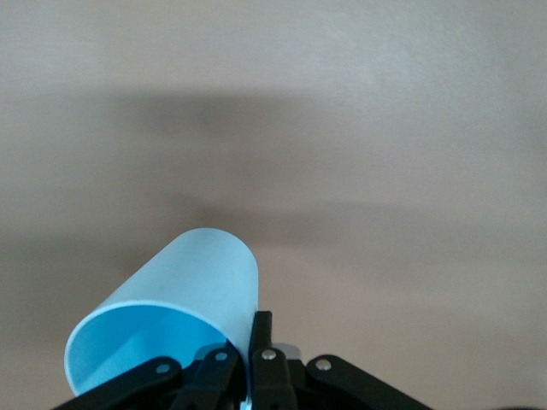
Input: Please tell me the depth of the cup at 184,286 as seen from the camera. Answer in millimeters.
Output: The cup at 184,286 sits about 129 mm away.
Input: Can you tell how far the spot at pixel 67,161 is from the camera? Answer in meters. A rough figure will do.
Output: About 0.28 m.
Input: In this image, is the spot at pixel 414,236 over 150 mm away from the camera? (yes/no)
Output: Yes.
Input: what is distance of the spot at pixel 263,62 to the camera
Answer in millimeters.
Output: That's 243 mm.
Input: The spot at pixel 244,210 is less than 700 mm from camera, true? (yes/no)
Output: Yes.
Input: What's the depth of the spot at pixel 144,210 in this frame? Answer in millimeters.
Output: 290 mm, roughly.
